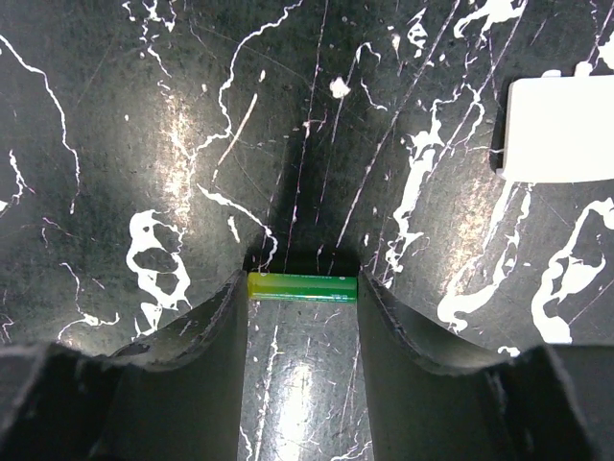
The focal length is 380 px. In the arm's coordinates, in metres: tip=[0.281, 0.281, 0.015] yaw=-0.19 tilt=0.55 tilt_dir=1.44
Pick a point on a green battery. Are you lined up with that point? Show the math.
Green battery: pixel (284, 287)
Where the gripper would land: (306, 283)
Error right in the picture ~ -0.008 m
Error up in the picture ~ -0.001 m
Picture right, in the arm's axes = (cos(yaw), sin(yaw)) = (cos(-0.19), sin(-0.19)) = (0.982, -0.189)
Picture up, in the arm's axes = (-sin(yaw), cos(yaw)) = (0.189, 0.982)
Move = error right * picture right + error up * picture up = -0.008 * (0.982, -0.189) + (-0.001) * (0.189, 0.982) = (-0.008, 0.001) m
Target = tip + move = (0.281, 0.281) + (-0.008, 0.001) = (0.273, 0.282) m
Length of the move = sqrt((-0.008)**2 + 0.001**2) = 0.008 m
Lined up (within 0.02 m)? 0.008 < 0.02, so yes
